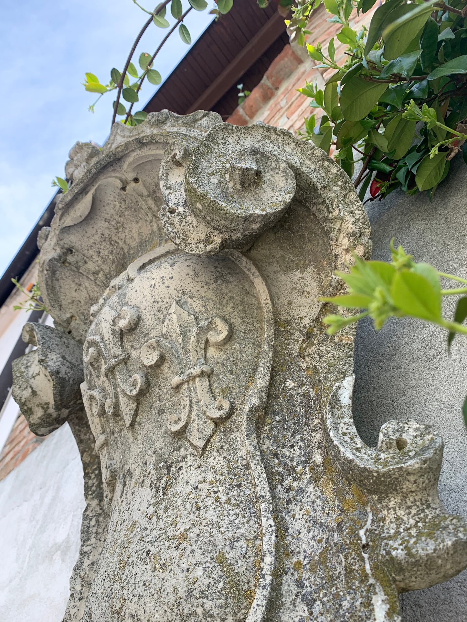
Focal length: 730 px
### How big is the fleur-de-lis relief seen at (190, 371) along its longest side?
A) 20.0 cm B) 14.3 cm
A)

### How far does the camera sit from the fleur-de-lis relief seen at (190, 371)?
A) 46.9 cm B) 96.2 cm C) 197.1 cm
B)

